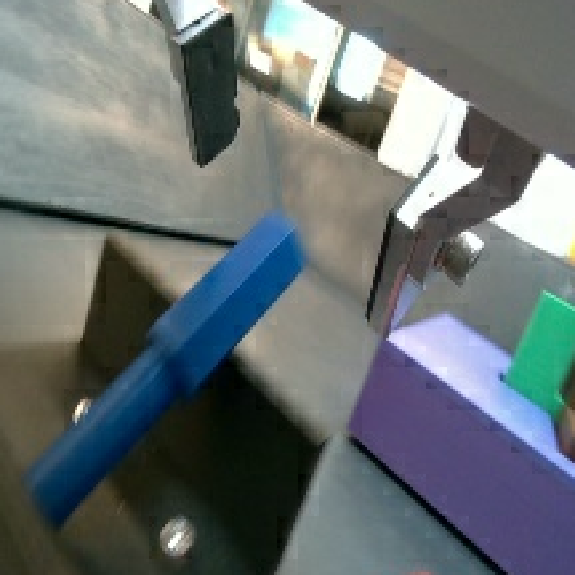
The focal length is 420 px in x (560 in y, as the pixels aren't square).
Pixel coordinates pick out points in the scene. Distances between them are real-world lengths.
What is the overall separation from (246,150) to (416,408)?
41.8 centimetres

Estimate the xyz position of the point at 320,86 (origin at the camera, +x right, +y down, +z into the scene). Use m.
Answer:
(0.114, -0.523, 1.458)

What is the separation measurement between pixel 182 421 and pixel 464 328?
13.59 inches

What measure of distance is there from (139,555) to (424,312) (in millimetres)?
465

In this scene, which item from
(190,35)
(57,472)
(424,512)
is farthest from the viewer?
(424,512)

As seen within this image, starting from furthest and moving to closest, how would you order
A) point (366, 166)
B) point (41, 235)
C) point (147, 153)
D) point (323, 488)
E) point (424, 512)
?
point (366, 166)
point (147, 153)
point (41, 235)
point (424, 512)
point (323, 488)

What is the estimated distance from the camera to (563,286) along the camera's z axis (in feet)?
1.565

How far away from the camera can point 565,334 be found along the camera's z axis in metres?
0.284

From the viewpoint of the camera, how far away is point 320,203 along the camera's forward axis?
1.992ft

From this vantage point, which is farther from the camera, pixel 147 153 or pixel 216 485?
pixel 147 153

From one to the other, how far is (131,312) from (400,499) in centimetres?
16.1

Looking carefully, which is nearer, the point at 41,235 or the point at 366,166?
the point at 41,235

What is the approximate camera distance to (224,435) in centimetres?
14.4

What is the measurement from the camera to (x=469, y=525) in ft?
0.721

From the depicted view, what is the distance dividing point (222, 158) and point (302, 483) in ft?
1.438

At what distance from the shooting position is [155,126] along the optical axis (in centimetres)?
43.3

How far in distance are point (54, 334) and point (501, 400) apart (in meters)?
0.254

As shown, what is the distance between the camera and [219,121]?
0.163 meters

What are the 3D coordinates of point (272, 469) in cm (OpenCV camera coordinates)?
(-0.5, 4.5, 13.5)

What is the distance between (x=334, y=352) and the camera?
0.373m

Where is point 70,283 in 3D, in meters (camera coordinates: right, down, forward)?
(-0.131, -0.002, 0.245)

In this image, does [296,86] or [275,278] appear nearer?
[275,278]

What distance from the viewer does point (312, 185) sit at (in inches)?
24.30
